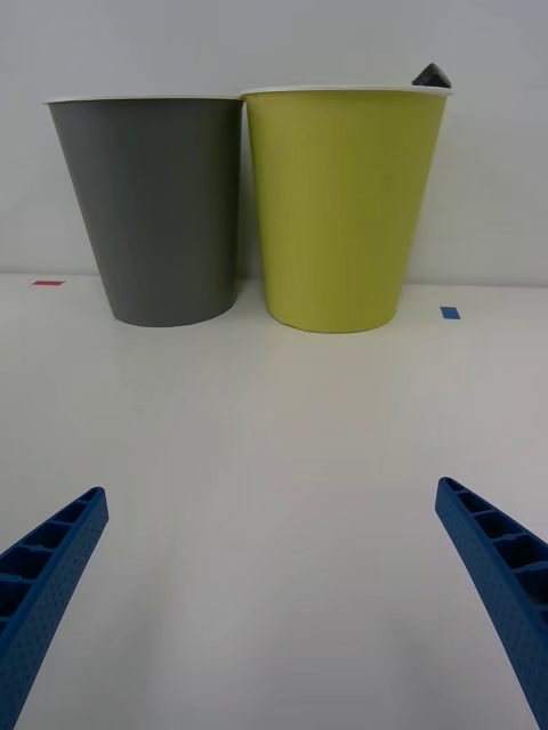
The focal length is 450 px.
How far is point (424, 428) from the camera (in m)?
0.340
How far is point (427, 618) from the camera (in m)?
0.210
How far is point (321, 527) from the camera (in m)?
0.259
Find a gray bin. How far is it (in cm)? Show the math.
Position in the image: (159, 203)
Endpoints: (144, 98), (144, 325)
Size in pixels = 325 - 98 = 227 px
Real size ~ 22.9 cm
Distance from the camera = focal length * real size / size in pixels = 450 * 22.9 / 227 = 45.4 cm
